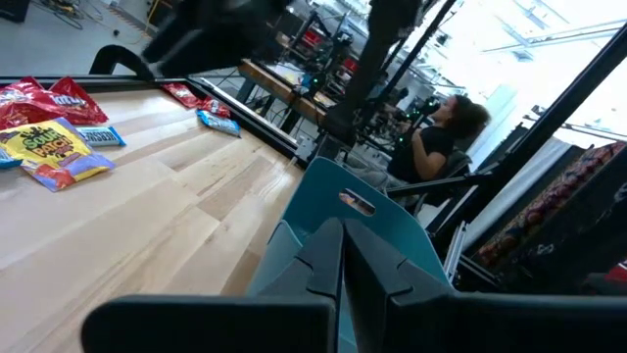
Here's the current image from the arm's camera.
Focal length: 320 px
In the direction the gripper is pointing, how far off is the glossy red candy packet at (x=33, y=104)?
Approximately 9.7 inches.
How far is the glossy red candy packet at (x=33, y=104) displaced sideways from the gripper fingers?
Approximately 12.3 inches to the left.
